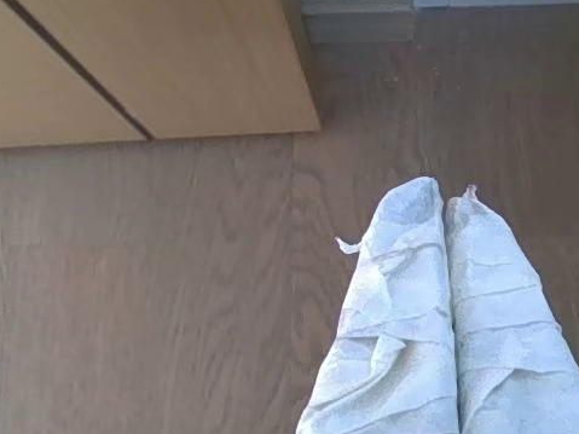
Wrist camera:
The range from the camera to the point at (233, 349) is 0.730 m.
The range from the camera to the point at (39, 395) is 0.741 m.
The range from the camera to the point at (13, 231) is 0.777 m.
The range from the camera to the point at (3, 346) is 0.755 m.
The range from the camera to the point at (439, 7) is 0.784 m.
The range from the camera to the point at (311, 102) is 0.675 m.
